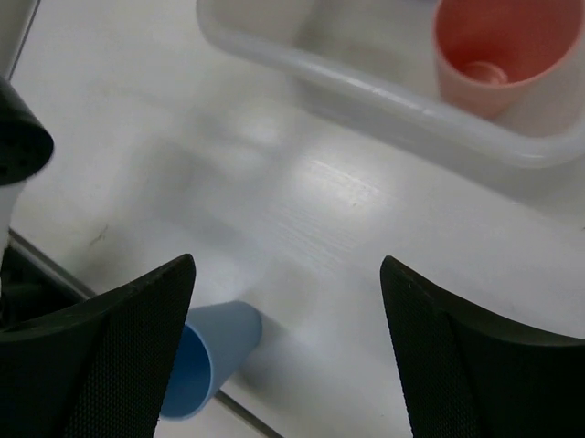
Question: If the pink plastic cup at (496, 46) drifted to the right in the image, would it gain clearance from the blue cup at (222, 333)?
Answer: yes

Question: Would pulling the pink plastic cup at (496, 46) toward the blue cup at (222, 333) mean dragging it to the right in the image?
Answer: no

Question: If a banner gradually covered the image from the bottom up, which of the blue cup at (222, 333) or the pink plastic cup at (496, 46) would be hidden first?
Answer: the blue cup

